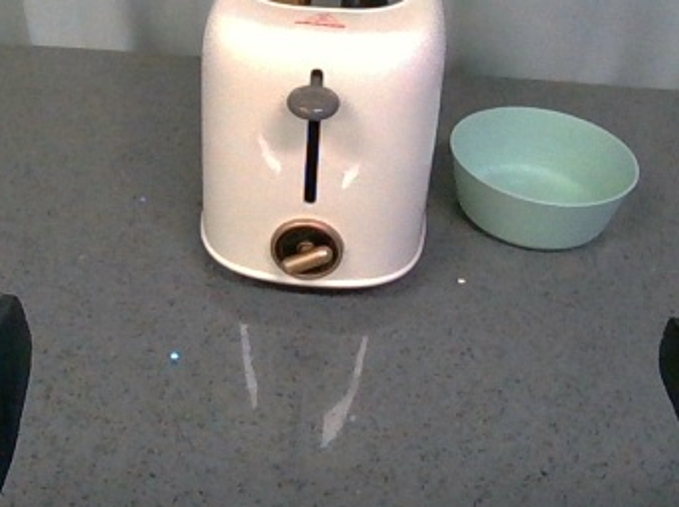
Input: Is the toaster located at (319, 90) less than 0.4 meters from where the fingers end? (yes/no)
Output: yes
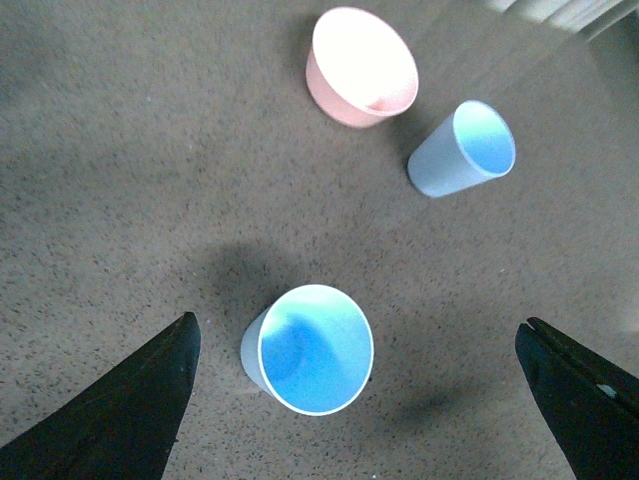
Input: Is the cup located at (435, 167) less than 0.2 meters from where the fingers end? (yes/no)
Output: no
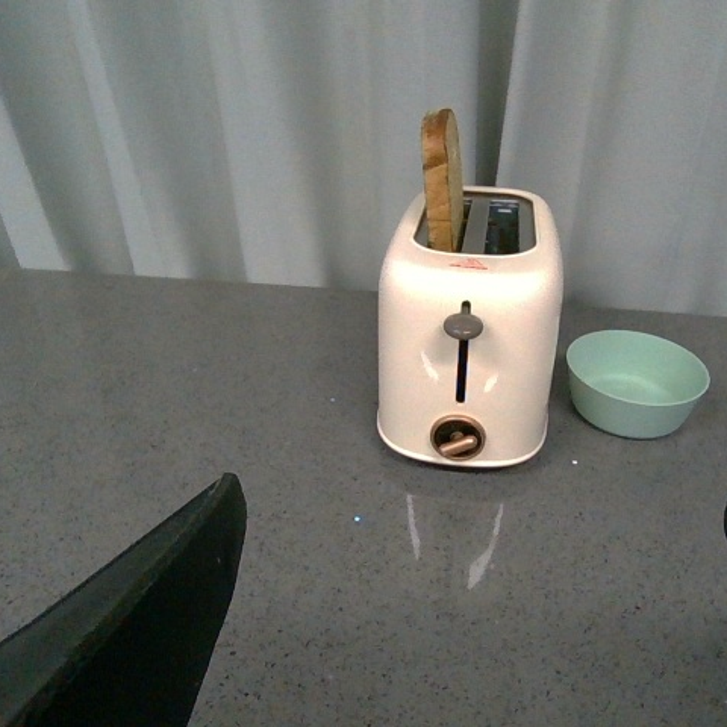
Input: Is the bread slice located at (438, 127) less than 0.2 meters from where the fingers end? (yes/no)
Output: no
